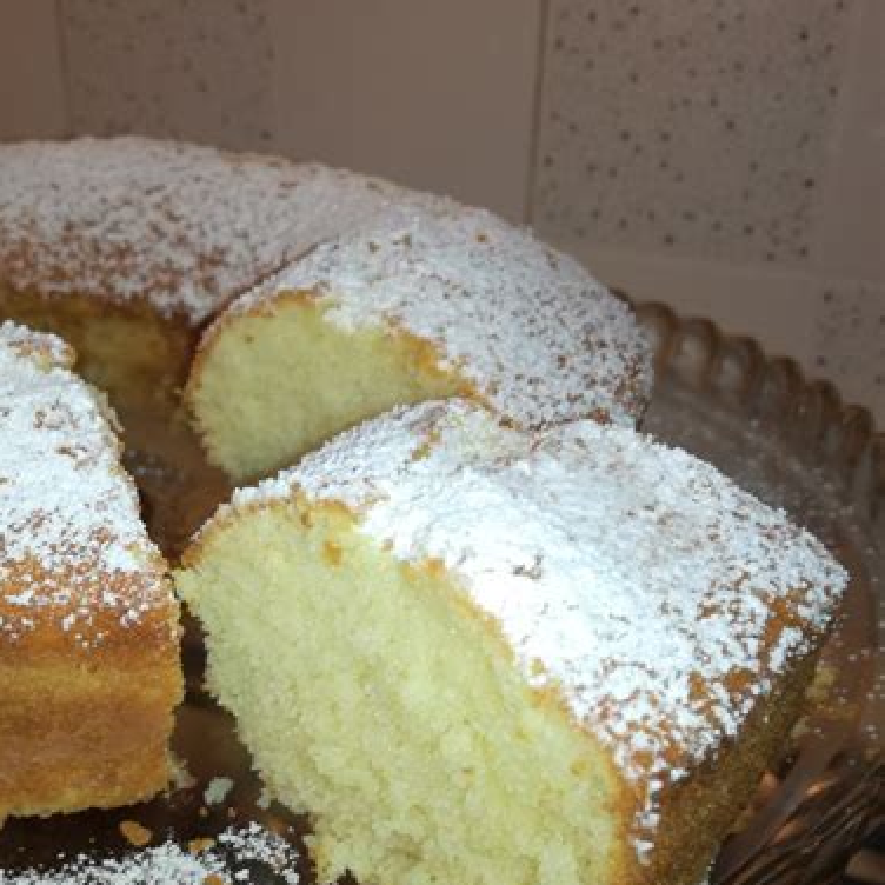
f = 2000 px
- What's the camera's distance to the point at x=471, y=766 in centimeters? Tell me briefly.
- The point at x=471, y=766 is at a depth of 28.8 cm.
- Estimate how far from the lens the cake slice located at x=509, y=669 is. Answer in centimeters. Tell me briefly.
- The camera sees the cake slice located at x=509, y=669 at a depth of 27.5 cm.
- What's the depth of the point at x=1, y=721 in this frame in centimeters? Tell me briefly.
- The estimated depth of the point at x=1, y=721 from the camera is 31.1 cm.
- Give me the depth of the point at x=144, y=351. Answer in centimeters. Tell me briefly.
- The distance from the camera to the point at x=144, y=351 is 40.0 cm.
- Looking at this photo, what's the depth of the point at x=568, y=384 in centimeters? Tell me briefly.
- The z-distance from the camera to the point at x=568, y=384 is 34.9 cm.
